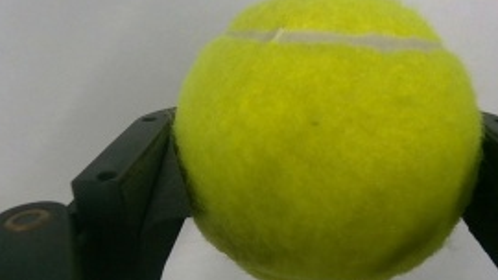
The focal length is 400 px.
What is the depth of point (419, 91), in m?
0.076
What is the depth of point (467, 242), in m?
0.216
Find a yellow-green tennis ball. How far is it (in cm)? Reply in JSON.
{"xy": [329, 126], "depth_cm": 7.1}
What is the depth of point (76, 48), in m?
0.164
